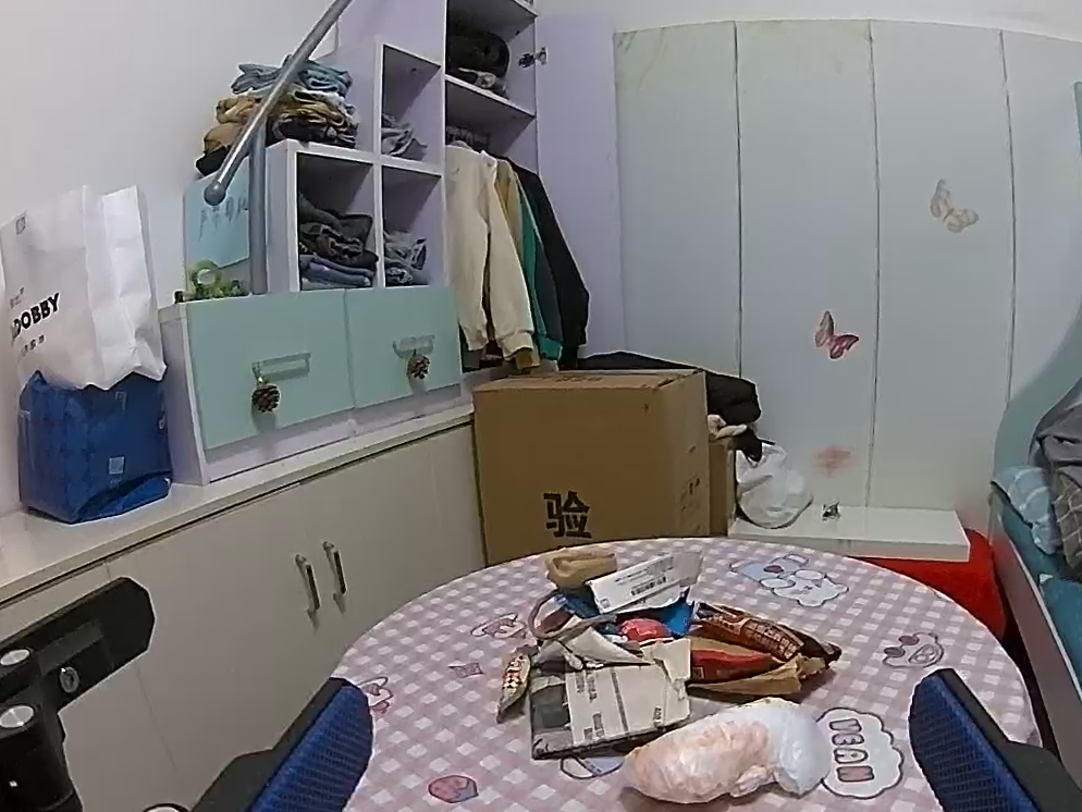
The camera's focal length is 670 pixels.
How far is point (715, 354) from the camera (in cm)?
195.2
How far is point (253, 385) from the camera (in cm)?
99.3
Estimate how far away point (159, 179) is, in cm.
101.5
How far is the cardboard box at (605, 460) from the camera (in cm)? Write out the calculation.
True size ≈ 51.7 cm
Endpoints: (478, 472), (708, 452)
Size in the image = √((708 − 478)² + (472 − 452)²) = 231 px
Distance from the camera = focal length × true size / size in the image = 670 × 51.7 / 231 = 150.0 cm
